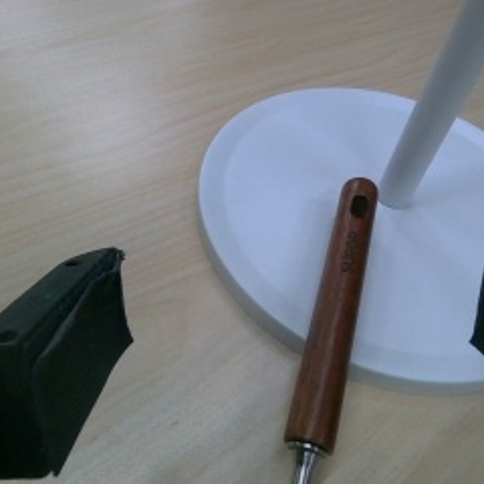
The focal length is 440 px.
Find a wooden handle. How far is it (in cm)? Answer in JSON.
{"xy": [335, 311], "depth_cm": 17.3}
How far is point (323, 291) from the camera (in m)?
0.181
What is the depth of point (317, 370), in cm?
15.9
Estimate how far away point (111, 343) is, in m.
0.091
